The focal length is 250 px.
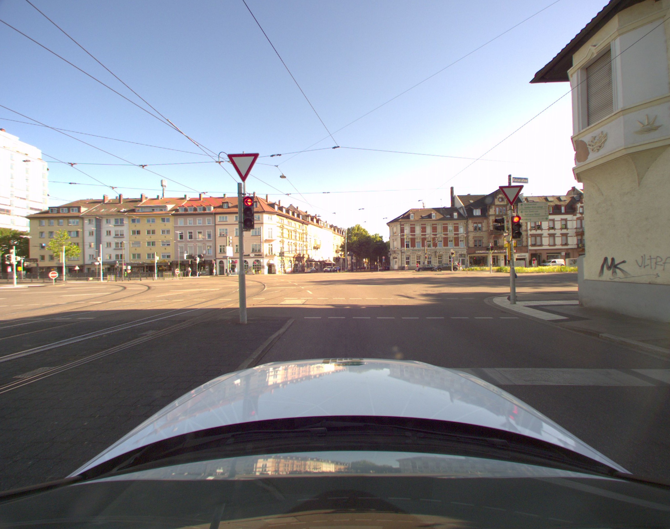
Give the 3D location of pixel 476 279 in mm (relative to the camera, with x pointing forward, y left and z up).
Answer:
(20783, -11339, -1332)

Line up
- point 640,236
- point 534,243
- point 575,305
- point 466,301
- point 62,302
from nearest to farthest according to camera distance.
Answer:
point 640,236
point 575,305
point 466,301
point 62,302
point 534,243

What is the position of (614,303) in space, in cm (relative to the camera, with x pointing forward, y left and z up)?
(668, -733, -107)

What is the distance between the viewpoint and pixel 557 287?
1424cm

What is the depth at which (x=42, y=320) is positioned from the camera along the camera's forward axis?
722 centimetres

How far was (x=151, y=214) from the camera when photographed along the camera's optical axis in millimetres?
57698

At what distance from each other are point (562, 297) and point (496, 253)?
52459 mm

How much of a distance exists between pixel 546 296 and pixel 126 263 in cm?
7566

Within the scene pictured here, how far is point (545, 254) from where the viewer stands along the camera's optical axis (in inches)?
2236

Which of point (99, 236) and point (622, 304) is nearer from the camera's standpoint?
point (622, 304)

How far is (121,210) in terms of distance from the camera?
2336 inches

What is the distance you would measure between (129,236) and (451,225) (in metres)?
74.8

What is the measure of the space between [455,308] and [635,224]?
477 centimetres

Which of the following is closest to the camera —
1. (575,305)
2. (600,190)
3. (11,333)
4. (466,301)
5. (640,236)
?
(11,333)

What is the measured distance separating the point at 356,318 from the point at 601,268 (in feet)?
23.2

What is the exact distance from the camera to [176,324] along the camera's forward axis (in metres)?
6.36

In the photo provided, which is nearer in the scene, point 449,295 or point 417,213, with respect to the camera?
point 449,295

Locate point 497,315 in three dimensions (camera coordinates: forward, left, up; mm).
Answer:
(7178, -4512, -1491)

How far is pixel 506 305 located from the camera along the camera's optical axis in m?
8.75

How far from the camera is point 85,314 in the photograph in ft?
26.6

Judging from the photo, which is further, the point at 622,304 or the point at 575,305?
the point at 575,305

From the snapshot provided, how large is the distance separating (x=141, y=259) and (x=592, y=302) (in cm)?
7403

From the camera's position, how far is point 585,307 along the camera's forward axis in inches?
293
